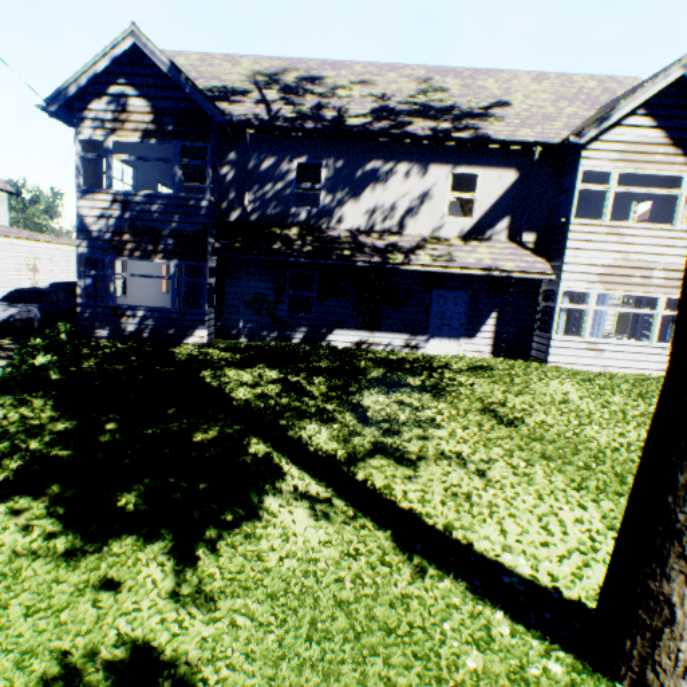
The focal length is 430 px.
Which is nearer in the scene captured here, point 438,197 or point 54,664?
point 54,664

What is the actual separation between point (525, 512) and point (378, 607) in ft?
9.72

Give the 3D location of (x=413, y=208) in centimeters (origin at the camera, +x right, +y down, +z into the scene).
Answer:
(221, -441, 1429)

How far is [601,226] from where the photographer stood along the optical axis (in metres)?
13.5

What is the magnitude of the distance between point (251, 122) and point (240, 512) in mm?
12280

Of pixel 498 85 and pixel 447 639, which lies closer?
pixel 447 639

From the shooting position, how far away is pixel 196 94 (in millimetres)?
11910

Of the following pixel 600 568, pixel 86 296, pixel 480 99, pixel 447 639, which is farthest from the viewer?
pixel 480 99

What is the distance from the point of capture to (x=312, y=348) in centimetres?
1383

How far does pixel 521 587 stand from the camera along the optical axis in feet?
16.4

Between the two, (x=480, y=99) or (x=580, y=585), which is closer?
(x=580, y=585)

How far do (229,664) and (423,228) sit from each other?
516 inches

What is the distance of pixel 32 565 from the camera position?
4.35 m

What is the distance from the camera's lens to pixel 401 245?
45.5ft

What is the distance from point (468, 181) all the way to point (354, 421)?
83.9 feet

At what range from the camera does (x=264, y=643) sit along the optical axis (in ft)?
12.8

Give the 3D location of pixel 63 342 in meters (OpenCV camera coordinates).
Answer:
(-7.92, -0.04, 11.48)

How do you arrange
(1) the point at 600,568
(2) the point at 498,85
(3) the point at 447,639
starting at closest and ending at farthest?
(3) the point at 447,639, (1) the point at 600,568, (2) the point at 498,85

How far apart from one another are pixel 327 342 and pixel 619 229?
946 cm

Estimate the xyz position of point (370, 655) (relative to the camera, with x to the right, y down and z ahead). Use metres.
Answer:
(0.23, 2.91, 3.98)

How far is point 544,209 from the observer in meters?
14.5

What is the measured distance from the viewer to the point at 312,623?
166 inches

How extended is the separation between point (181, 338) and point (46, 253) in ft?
65.6
